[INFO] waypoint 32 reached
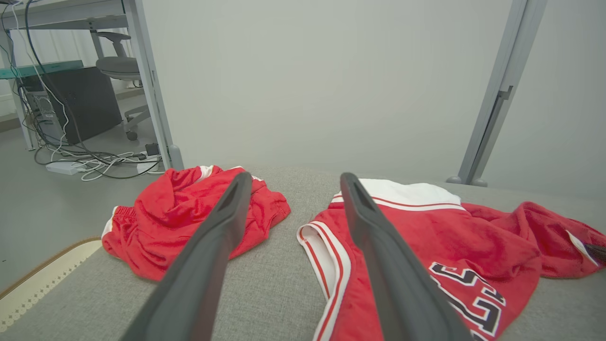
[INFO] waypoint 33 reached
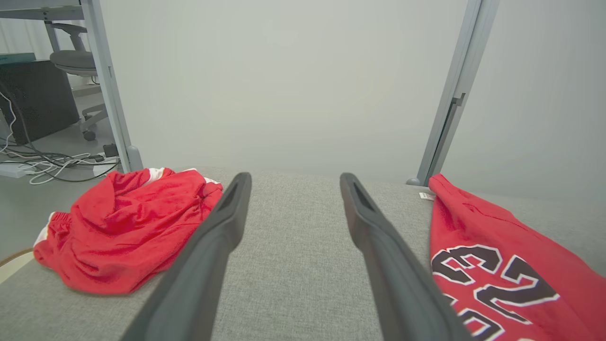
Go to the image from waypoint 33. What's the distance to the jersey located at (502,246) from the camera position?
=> 23.6 cm
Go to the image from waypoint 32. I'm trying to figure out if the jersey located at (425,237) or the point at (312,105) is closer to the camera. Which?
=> the jersey located at (425,237)
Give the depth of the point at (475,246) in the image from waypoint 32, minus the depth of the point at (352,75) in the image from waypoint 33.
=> -38.8 cm
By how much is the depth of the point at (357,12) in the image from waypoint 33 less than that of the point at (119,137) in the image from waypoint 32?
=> 100.7 cm
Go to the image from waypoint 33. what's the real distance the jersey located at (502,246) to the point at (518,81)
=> 55.0 cm
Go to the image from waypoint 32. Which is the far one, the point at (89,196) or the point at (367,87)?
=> the point at (89,196)
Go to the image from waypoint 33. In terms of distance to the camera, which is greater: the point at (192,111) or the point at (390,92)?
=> the point at (192,111)
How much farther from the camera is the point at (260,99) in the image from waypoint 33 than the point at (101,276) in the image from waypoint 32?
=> 43.1 cm
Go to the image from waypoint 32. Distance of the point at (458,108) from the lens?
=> 58.8 cm
